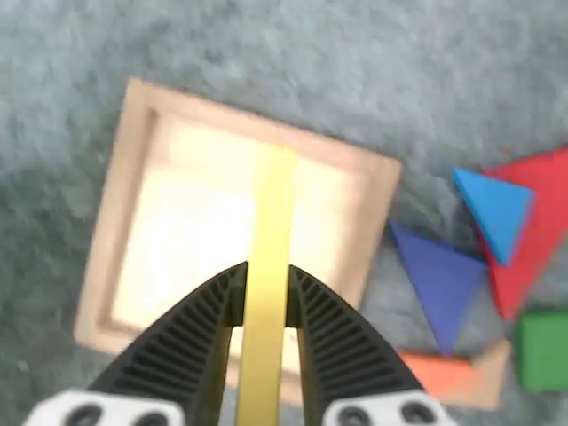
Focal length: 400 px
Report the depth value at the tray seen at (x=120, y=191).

It's roughly 17.8 cm from the lens.

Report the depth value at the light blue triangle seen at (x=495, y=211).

It's roughly 17.2 cm from the lens.

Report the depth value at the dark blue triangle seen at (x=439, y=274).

It's roughly 18.3 cm from the lens.

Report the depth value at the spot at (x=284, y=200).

It's roughly 11.9 cm from the lens.

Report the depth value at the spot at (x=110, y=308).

It's roughly 18.9 cm from the lens.

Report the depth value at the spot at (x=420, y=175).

It's roughly 18.4 cm from the lens.

